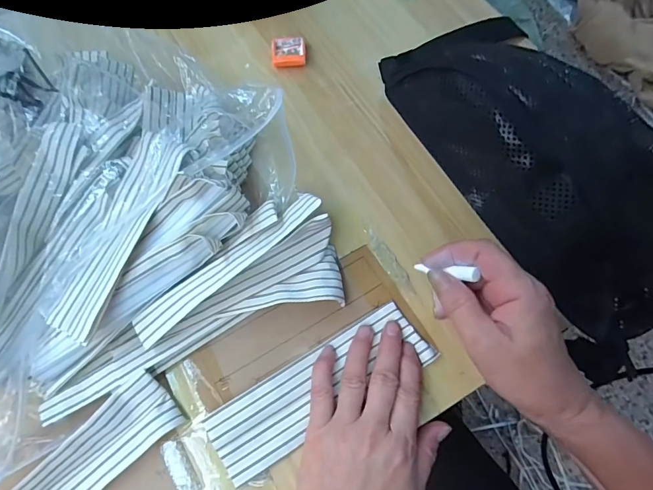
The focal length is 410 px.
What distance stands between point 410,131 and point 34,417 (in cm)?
38.5

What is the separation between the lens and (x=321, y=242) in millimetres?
333

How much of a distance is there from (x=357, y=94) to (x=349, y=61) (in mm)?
41

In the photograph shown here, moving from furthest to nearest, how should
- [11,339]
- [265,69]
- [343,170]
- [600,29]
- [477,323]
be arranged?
[600,29] → [265,69] → [343,170] → [11,339] → [477,323]

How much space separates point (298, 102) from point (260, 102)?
9.4 cm

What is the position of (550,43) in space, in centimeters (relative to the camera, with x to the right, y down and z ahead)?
(74.0, -66.6, 142.3)

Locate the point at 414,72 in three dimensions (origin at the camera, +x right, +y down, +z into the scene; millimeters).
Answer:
(75, -150, 365)

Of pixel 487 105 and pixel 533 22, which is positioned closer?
pixel 487 105

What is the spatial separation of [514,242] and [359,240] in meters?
0.122

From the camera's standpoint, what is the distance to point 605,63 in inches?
54.00

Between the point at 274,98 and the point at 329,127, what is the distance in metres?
0.093

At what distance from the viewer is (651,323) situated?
0.328 metres

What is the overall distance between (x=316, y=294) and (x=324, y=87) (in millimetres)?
217

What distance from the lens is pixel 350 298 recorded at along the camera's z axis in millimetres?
343

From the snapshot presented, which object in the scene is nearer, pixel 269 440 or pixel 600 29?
pixel 269 440

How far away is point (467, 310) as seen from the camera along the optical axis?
0.870ft

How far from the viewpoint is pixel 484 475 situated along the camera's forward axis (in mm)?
421

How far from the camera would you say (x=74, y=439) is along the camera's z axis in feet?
0.926

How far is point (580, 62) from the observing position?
55.18 inches

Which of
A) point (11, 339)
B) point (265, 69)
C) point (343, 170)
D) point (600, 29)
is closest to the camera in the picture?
point (11, 339)

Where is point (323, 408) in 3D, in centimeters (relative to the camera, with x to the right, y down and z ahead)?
(-0.2, 11.5, 29.4)

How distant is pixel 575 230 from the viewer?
304mm

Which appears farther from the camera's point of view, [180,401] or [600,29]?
[600,29]
